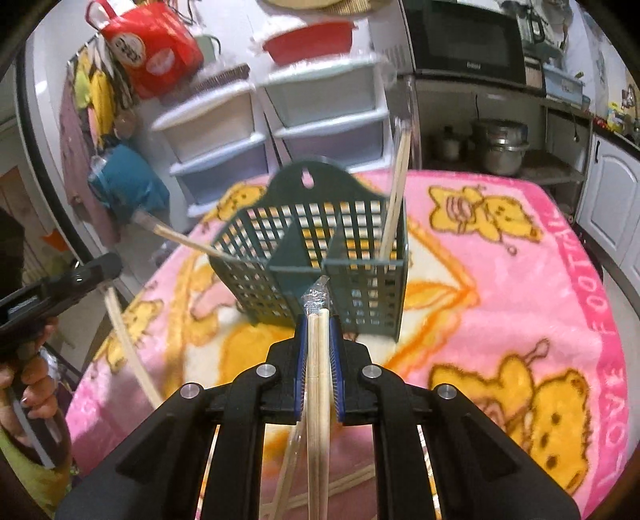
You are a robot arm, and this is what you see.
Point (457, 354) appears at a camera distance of 20 cm.
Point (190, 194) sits 75 cm from the camera.
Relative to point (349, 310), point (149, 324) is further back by 10 cm.
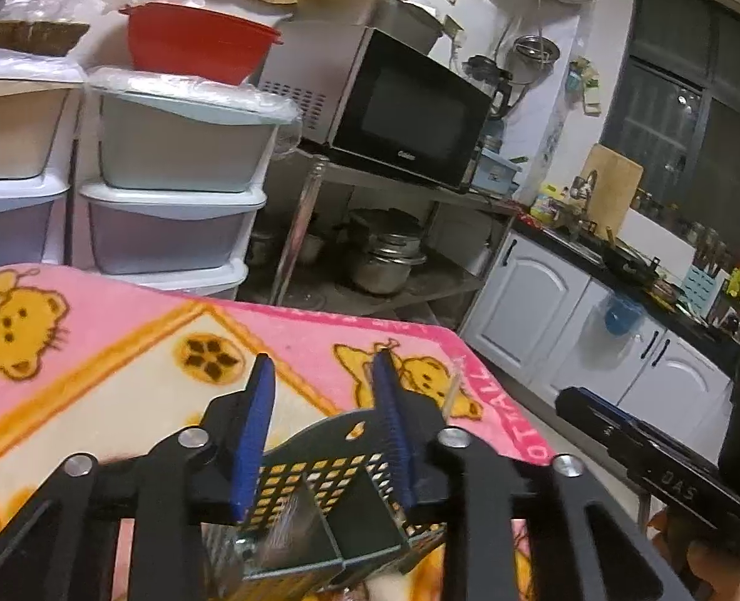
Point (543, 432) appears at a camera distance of 157 cm.
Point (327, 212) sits 124 cm from the camera.
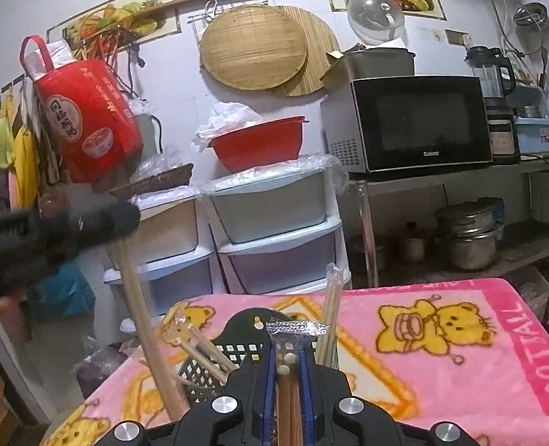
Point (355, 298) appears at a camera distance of 65 cm.
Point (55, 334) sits 106 cm from the camera.
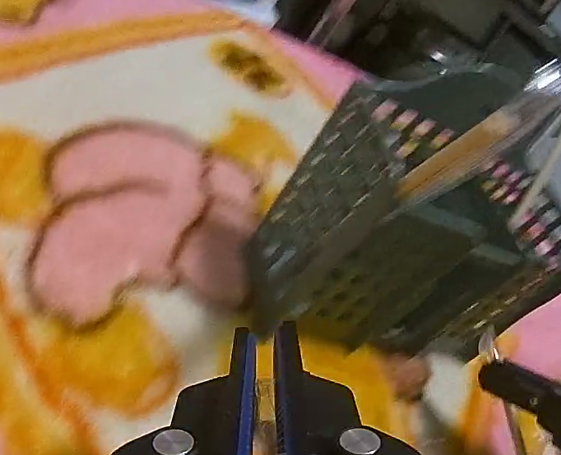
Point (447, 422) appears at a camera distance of 29 cm.
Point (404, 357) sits 31 cm from the camera.
